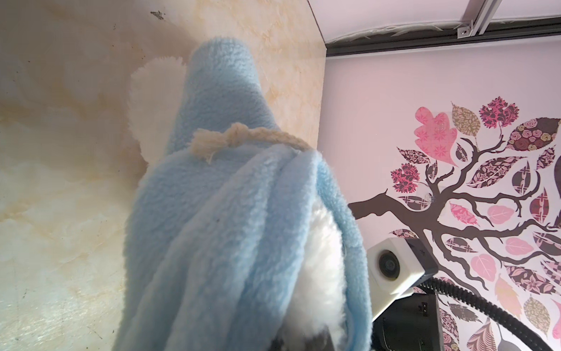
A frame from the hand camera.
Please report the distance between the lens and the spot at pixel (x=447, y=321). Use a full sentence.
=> The camera depth at the spot at pixel (x=447, y=321) is 63.1 centimetres.
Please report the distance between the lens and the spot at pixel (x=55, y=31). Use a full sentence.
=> The camera depth at the spot at pixel (x=55, y=31) is 17.2 centimetres.
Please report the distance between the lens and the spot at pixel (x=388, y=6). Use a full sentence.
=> The camera depth at the spot at pixel (x=388, y=6) is 64.9 centimetres.
